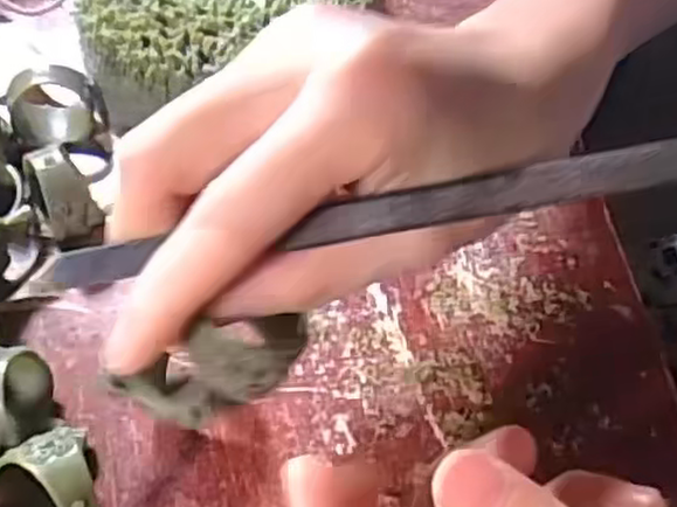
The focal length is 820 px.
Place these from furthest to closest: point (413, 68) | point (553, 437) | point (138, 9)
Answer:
point (138, 9), point (553, 437), point (413, 68)

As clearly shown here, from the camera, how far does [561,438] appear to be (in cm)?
23.1

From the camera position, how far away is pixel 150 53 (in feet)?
0.837

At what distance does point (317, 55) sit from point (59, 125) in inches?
6.35

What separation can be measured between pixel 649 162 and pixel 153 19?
6.27 inches

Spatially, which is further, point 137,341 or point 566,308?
point 566,308

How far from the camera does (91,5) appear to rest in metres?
0.268

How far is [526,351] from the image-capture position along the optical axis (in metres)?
0.246

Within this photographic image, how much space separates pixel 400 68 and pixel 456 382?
0.111 m

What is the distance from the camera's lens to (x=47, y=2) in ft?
1.074

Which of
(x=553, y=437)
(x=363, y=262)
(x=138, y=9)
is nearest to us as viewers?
(x=363, y=262)

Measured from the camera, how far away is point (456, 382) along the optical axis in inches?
9.46

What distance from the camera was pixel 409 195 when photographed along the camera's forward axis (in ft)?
0.589

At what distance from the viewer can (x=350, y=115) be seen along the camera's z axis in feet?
0.523

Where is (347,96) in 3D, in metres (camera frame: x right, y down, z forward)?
(0.002, -0.030, 0.158)

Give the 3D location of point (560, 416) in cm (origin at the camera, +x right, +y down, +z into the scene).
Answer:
(6.4, 4.7, 23.5)

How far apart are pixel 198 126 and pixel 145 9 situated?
0.348ft

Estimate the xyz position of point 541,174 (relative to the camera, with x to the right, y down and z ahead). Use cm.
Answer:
(4.5, -1.7, 17.8)

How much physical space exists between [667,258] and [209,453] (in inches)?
11.63

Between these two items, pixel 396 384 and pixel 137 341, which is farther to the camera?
pixel 396 384

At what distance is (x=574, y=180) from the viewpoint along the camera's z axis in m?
0.178

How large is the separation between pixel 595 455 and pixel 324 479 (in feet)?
0.336

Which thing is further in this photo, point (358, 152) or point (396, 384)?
point (396, 384)
